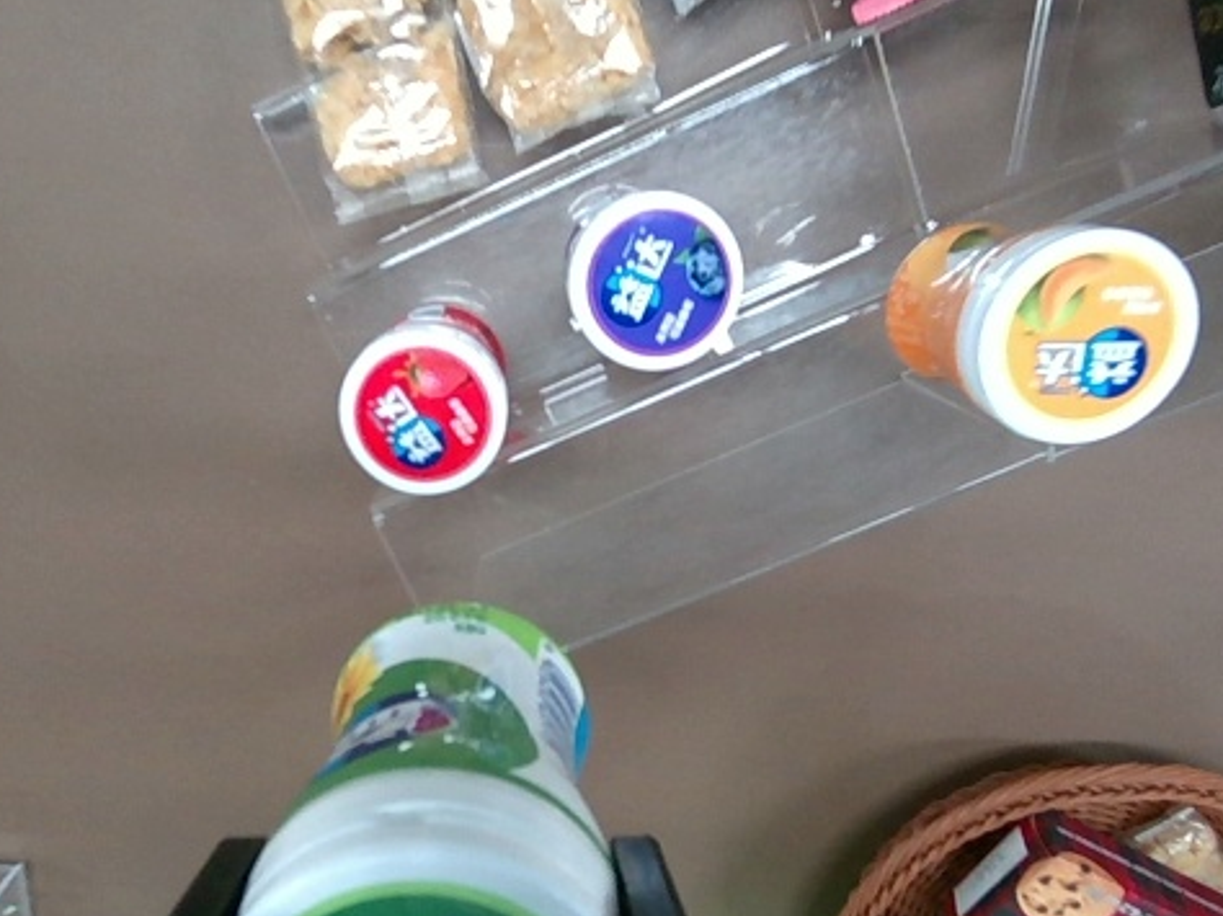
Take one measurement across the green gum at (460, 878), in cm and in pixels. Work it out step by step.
True size: about 4.7 cm
Edges: (251, 878), (612, 878)
Apparent size = 612 - 251 = 361 px
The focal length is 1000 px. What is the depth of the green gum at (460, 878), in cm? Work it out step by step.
Depth = focal length * true size / apparent size = 1000 * 4.7 / 361 = 13.0 cm
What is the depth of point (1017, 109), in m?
0.444
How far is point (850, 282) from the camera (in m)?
0.458
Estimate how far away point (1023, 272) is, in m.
0.247
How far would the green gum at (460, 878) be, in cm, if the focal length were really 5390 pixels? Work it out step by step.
Depth = focal length * true size / apparent size = 5390 * 4.7 / 361 = 70.2 cm
